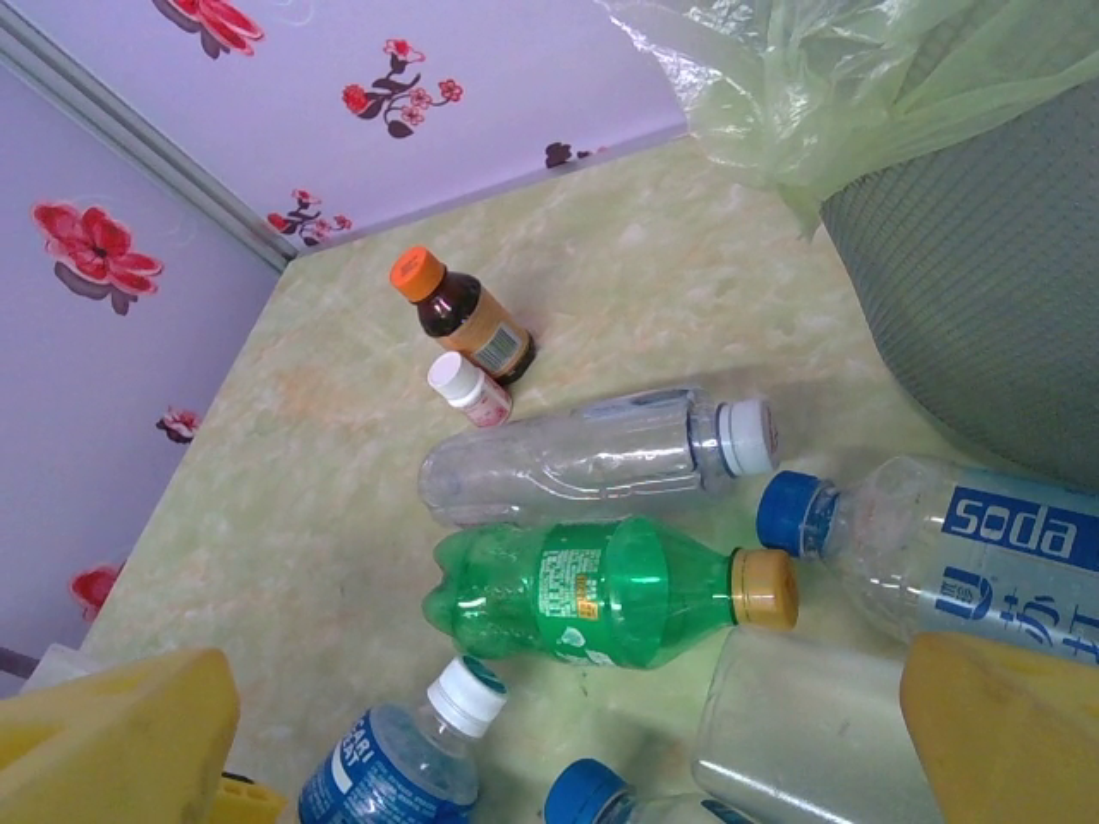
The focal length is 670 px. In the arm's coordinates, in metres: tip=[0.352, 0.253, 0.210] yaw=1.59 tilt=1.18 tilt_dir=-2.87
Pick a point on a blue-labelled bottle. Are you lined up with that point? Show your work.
Blue-labelled bottle: at (936, 545)
Spot straight below the gripper: (829, 804)
Gap right in the image ≈ 0.050 m
Gap up in the image ≈ 0.064 m
Image right, in the arm's axes = (cos(yaw), sin(yaw)) = (cos(1.59), sin(1.59)) = (-0.019, 1.000)
Image up, in the arm's axes = (-sin(yaw), cos(yaw)) = (-1.000, -0.019)
Move = gap right × image right + gap up × image up = 0.050 × (-0.019, 1.000) + 0.064 × (-1.000, -0.019) = (-0.065, 0.049) m
New position = tip + move = (0.352, 0.253) + (-0.065, 0.049) = (0.287, 0.302) m
Length of the move = √((-0.065)² + 0.049²) = 0.081 m
Lined up (within 0.02 m)? 0.081 ≥ 0.02, so no
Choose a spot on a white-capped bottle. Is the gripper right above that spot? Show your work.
White-capped bottle: at (646, 454)
Spot straight below the gripper: (829, 804)
Gap right in the image ≈ -0.041 m
Gap up in the image ≈ 0.135 m
Image right, in the arm's axes = (cos(yaw), sin(yaw)) = (cos(1.59), sin(1.59)) = (-0.019, 1.000)
Image up, in the arm's axes = (-sin(yaw), cos(yaw)) = (-1.000, -0.019)
Move = gap right × image right + gap up × image up = -0.041 × (-0.019, 1.000) + 0.135 × (-1.000, -0.019) = (-0.134, -0.044) m
New position = tip + move = (0.352, 0.253) + (-0.134, -0.044) = (0.218, 0.209) m
Length of the move = √((-0.134)² + (-0.044)²) = 0.141 m
Lined up (within 0.02 m)? 0.141 ≥ 0.02, so no
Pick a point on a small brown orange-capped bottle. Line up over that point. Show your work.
Small brown orange-capped bottle: at (459, 313)
Spot straight below the gripper: (829, 804)
Gap right in the image ≈ -0.136 m
Gap up in the image ≈ 0.259 m
Image right, in the arm's axes = (cos(yaw), sin(yaw)) = (cos(1.59), sin(1.59)) = (-0.019, 1.000)
Image up, in the arm's axes = (-sin(yaw), cos(yaw)) = (-1.000, -0.019)
Move = gap right × image right + gap up × image up = -0.136 × (-0.019, 1.000) + 0.259 × (-1.000, -0.019) = (-0.256, -0.141) m
New position = tip + move = (0.352, 0.253) + (-0.256, -0.141) = (0.096, 0.112) m
Length of the move = √((-0.256)² + (-0.141)²) = 0.292 m
Already lined up (within 0.02 m)? 0.292 ≥ 0.02, so no
